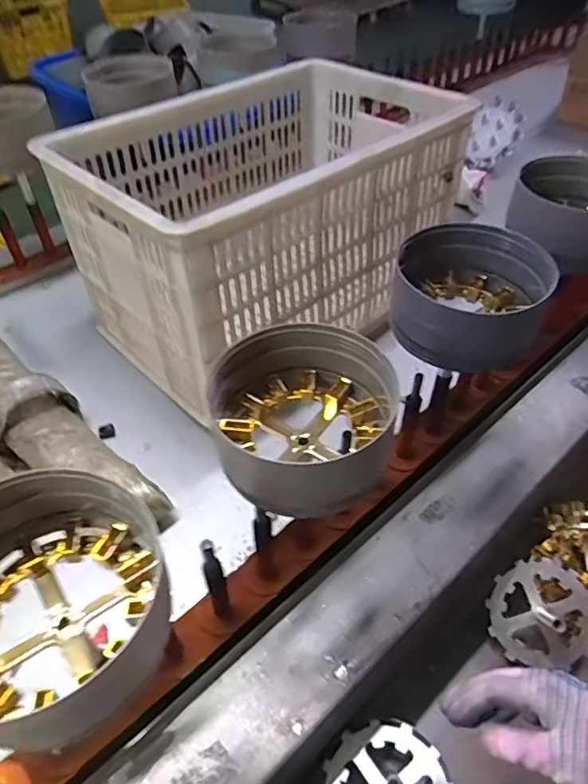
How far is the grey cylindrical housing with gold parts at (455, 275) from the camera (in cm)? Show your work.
Edges: (391, 290), (555, 290)
Real size ~ 15.2 cm
Apparent size = 555 - 391 = 164 px
Focal length ~ 550 px
Depth = focal length * real size / apparent size = 550 * 15.2 / 164 = 51.0 cm
